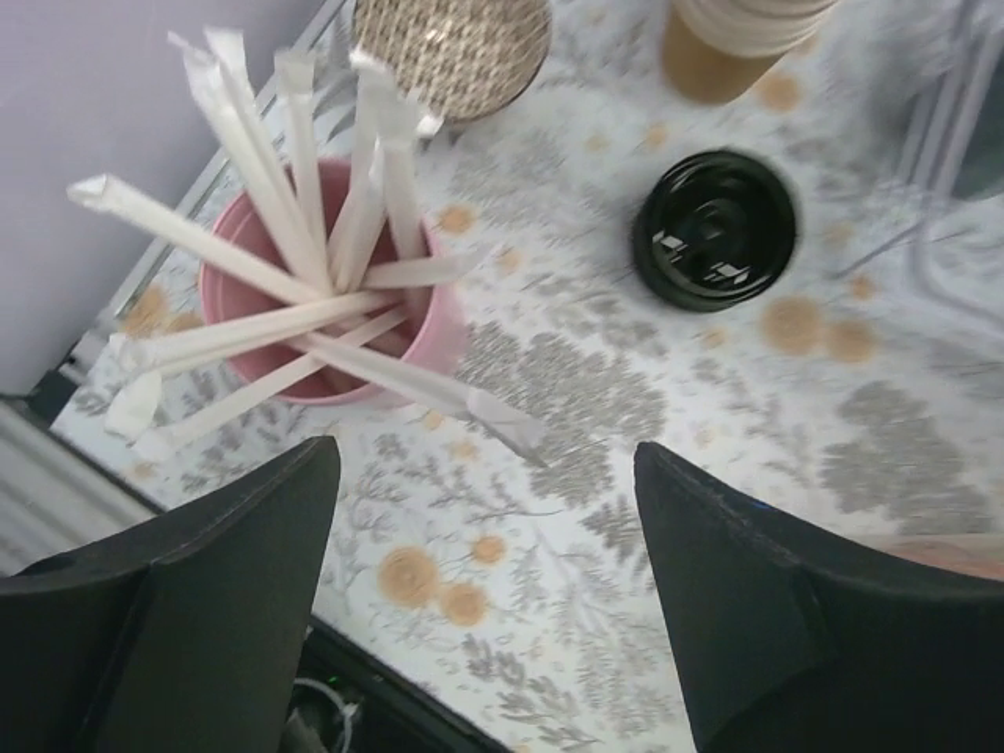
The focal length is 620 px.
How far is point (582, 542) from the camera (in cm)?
40.4
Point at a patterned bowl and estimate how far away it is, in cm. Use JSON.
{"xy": [472, 55], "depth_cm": 36.7}
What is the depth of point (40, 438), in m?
0.42
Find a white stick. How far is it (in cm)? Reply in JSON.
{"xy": [105, 195], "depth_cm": 21.6}
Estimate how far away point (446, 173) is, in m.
0.42
